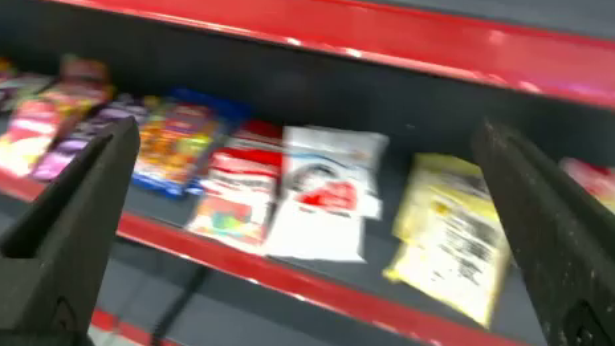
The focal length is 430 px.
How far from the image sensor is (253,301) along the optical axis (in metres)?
1.039

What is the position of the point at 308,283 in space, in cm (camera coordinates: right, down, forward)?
(0.1, 15.7, 63.9)

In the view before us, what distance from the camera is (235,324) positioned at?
100.5 cm

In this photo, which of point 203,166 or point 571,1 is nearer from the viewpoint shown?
point 571,1

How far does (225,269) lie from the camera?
669 mm

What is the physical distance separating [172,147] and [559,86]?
0.602 meters

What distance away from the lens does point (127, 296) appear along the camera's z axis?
1.030 meters

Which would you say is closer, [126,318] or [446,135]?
[446,135]

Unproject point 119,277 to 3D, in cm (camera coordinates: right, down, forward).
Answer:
(-45.9, 25.8, 105.6)

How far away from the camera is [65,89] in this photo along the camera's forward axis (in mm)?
881

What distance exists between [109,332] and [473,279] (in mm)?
831

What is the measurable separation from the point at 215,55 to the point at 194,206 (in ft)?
0.941

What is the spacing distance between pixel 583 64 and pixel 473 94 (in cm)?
41.8

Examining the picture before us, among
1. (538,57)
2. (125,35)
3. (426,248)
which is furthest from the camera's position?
(125,35)

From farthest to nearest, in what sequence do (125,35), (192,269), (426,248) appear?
(192,269) → (125,35) → (426,248)

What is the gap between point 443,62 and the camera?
319 mm

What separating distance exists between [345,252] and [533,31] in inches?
16.56

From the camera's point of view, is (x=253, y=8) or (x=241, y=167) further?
(x=241, y=167)

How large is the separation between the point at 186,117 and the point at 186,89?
0.083m

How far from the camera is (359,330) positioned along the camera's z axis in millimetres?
1014

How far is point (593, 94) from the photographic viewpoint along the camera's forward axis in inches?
11.98

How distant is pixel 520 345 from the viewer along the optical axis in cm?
59.1

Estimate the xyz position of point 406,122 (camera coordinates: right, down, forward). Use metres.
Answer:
(0.172, -0.088, 0.774)
